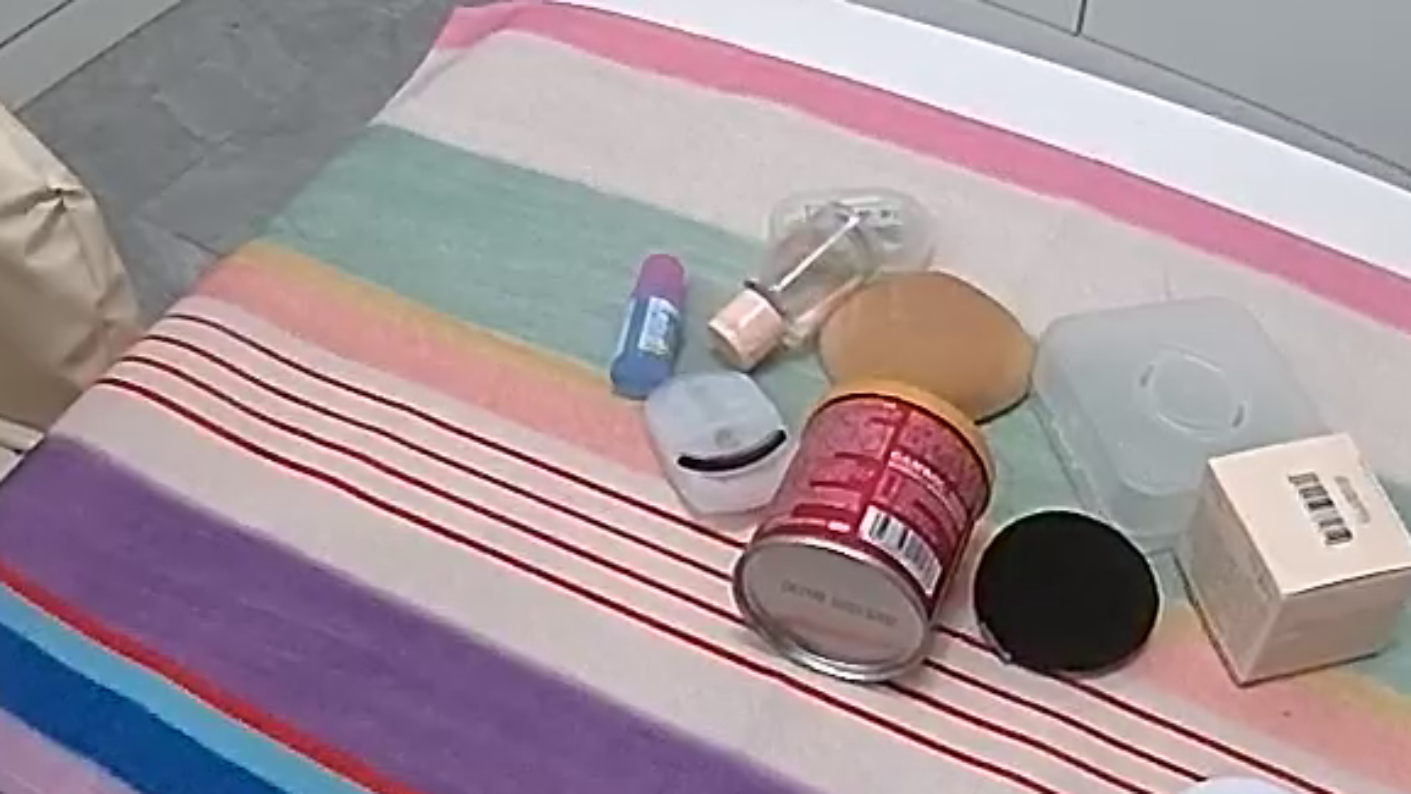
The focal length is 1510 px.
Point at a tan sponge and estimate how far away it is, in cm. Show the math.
Location: (928, 335)
Opposite edges: (825, 316), (1033, 368)
Size in the image = √((1033 - 825)² + (368 - 316)²) = 214 px
True size ≈ 6.9 cm
Depth = focal length · true size / size in the image = 1510 · 6.9 / 214 = 48.7 cm
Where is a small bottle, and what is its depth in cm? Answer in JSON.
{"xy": [806, 282], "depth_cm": 47.0}
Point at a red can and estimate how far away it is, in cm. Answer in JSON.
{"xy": [872, 531], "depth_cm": 37.2}
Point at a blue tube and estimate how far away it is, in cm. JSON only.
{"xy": [648, 323], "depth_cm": 46.9}
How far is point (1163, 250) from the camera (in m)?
0.520
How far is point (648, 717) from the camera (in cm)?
40.2
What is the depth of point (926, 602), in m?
0.375
